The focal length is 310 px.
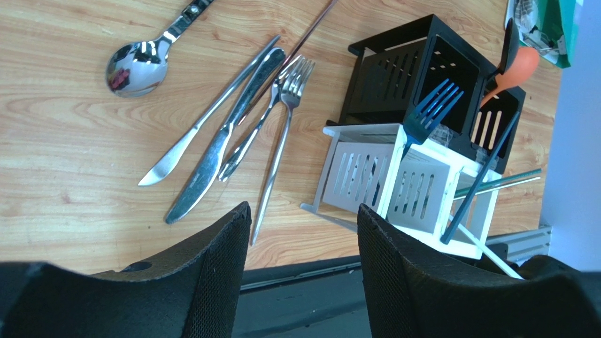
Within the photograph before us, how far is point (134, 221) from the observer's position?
29.7 centimetres

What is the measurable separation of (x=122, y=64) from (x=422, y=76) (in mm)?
261

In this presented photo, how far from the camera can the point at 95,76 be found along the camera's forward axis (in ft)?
0.88

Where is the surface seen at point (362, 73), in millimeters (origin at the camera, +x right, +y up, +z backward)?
(70, 120, -370)

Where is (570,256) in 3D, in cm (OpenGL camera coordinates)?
(62.6, -19.8, -71.0)

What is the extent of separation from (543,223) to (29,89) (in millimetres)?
986

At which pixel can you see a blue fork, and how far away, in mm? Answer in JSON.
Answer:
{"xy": [431, 111], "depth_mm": 288}

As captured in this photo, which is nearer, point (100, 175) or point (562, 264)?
point (100, 175)

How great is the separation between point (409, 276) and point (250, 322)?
13.68 inches

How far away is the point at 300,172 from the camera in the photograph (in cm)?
38.2

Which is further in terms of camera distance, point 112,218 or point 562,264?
point 562,264

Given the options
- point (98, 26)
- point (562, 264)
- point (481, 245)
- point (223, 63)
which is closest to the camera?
point (98, 26)

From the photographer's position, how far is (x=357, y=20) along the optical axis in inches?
15.54

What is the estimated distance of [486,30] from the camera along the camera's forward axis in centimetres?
52.9

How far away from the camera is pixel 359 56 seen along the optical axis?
1.268 feet

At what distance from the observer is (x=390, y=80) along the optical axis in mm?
318

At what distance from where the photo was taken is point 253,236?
358 mm

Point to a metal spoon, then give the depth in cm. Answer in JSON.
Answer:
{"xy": [134, 67], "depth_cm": 25.2}

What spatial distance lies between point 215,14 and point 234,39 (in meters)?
0.03
